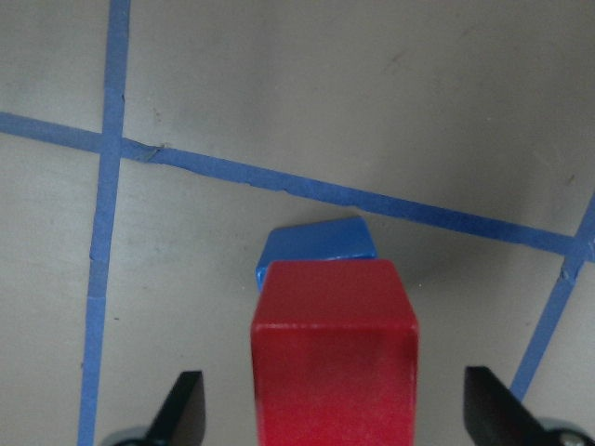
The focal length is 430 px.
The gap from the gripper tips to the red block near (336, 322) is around 2.0 inches.
